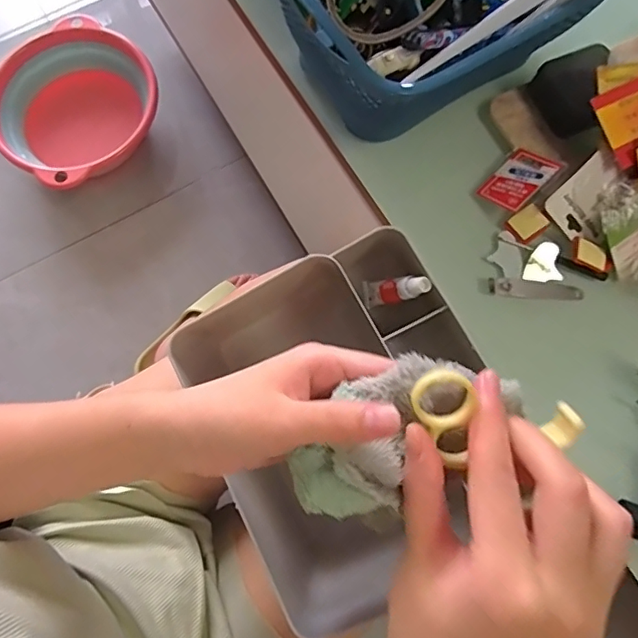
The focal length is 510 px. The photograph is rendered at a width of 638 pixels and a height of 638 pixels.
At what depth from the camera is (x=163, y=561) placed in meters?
0.398

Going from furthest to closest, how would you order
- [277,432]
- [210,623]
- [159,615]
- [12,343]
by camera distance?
[12,343] → [210,623] → [159,615] → [277,432]

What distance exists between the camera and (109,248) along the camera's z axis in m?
0.809

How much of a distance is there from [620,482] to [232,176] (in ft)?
2.172

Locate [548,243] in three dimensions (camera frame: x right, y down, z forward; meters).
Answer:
(0.168, -0.059, 0.409)

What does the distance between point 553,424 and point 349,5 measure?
0.984 feet

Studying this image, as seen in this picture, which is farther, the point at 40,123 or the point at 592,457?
the point at 40,123

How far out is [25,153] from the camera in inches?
29.97

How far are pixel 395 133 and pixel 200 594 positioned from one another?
1.289ft

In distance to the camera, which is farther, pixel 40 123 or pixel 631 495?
pixel 40 123

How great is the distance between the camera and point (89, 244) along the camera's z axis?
802 millimetres

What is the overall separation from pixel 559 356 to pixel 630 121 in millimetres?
174

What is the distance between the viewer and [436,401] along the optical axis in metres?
0.239

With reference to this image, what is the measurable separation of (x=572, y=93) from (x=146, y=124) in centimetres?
56.8

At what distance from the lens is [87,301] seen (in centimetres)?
80.4

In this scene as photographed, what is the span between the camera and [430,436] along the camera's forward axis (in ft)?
0.754

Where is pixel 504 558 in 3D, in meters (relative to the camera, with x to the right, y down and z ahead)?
(0.063, 0.083, 0.203)

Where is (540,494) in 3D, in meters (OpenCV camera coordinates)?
(0.080, 0.064, 0.215)

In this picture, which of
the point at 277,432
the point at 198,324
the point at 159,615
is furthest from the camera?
the point at 159,615

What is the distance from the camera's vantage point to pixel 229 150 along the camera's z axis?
84.6cm

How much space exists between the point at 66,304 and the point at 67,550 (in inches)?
20.73

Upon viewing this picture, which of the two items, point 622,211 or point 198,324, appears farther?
point 622,211

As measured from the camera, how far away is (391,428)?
218 millimetres
